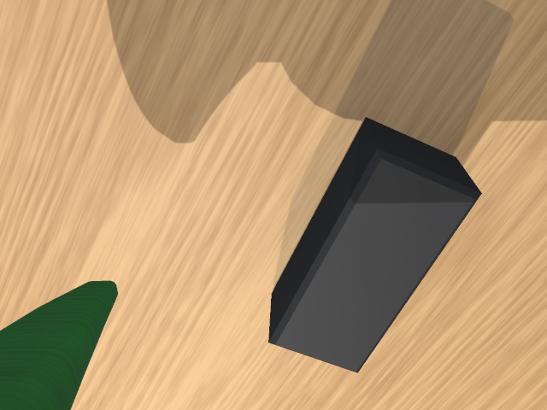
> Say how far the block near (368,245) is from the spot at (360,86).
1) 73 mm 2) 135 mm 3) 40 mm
3
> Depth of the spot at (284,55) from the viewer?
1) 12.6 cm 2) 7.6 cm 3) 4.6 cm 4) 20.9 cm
1
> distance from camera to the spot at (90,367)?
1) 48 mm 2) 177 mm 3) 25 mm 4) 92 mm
2
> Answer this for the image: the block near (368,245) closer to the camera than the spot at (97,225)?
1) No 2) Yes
2
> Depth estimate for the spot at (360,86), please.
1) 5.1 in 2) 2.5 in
1
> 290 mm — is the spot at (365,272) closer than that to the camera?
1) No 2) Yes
2
